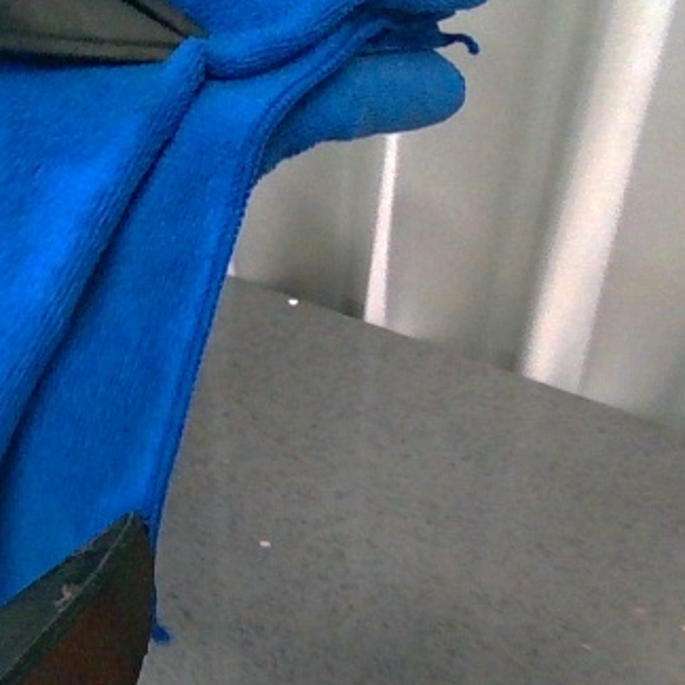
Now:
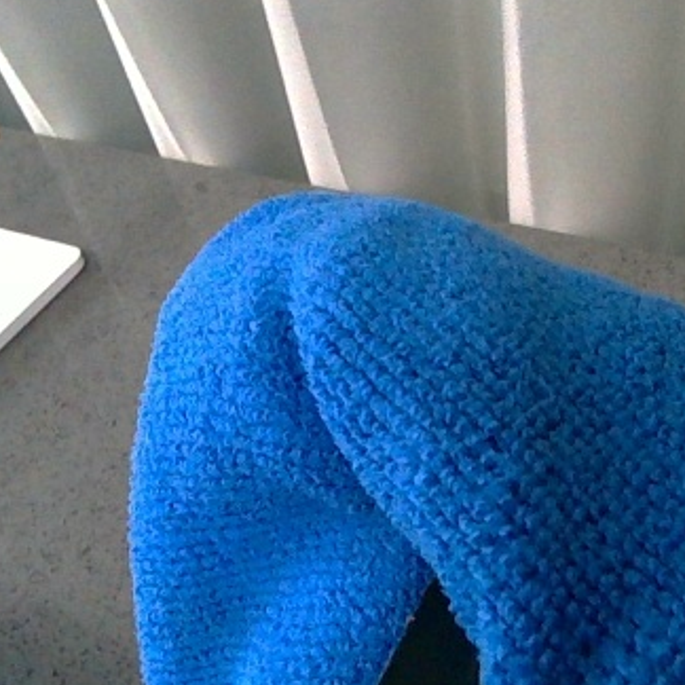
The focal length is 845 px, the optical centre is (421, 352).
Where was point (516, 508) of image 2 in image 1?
moved
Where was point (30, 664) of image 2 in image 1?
out of view
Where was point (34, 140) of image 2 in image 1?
out of view
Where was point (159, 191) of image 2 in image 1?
hidden
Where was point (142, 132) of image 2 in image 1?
hidden
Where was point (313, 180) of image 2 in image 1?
hidden
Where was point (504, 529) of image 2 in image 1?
moved
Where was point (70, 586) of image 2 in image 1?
out of view
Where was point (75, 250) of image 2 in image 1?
out of view
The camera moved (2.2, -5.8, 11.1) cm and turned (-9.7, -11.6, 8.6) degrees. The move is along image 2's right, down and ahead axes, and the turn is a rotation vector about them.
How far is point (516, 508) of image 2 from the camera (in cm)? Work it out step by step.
Match in image 1: it moved, so can't triangulate
Depth by eye ~ 7.0 cm
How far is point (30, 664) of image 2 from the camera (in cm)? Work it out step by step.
Match in image 1: out of view, so can't triangulate
Depth by eye ~ 38.4 cm
